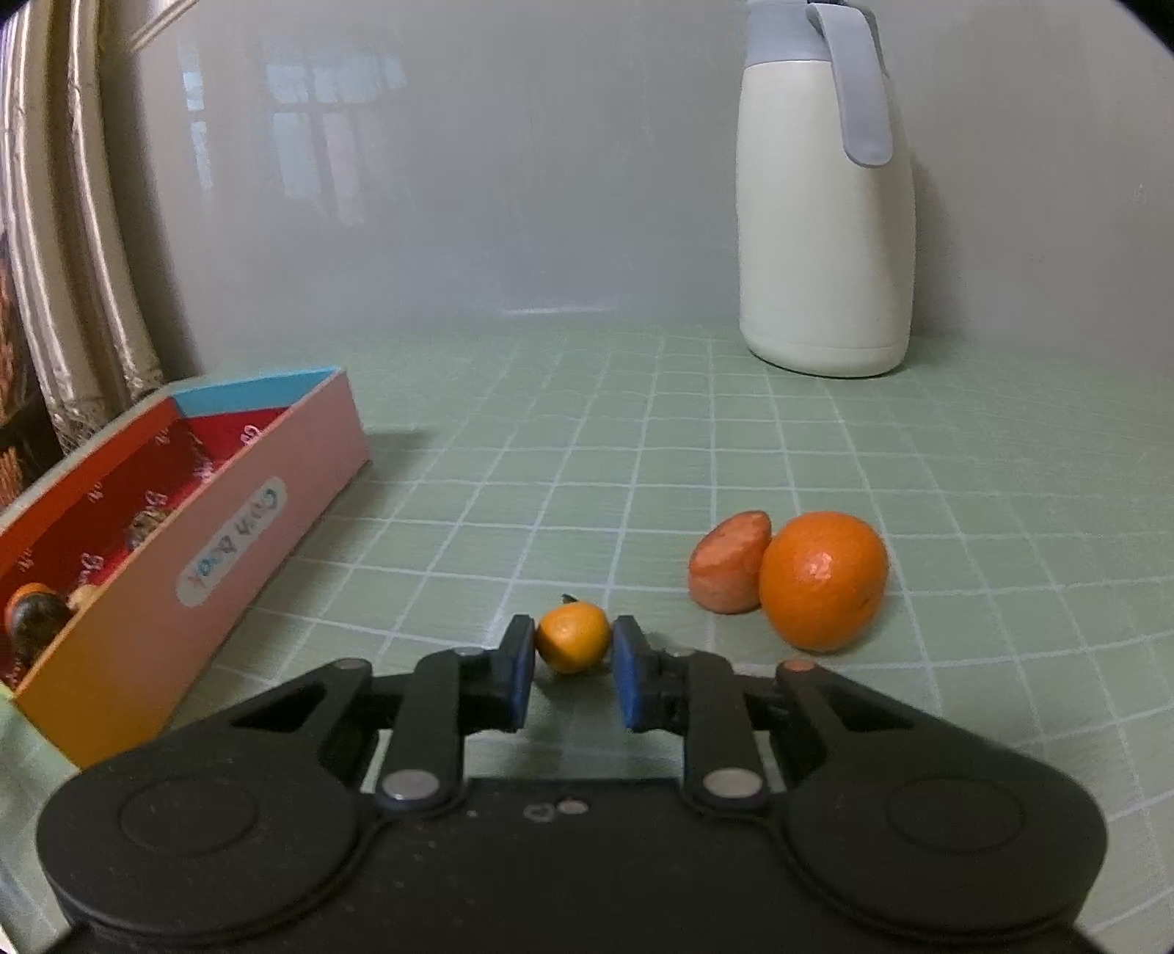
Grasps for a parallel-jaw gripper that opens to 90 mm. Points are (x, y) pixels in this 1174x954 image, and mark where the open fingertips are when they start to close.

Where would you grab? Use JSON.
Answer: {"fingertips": [[719, 658], [900, 573]]}

